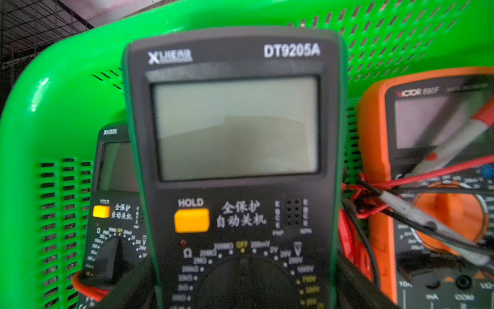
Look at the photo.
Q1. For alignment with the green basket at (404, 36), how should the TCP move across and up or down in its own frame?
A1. 4.1 in to the right, 4.0 in up.

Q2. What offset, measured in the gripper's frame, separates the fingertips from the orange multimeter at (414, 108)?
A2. 4.5 in to the right, 2.4 in up, 2.2 in forward.

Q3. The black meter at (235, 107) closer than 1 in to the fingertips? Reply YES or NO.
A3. NO.

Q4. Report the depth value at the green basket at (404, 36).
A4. Approx. 4.5 in.

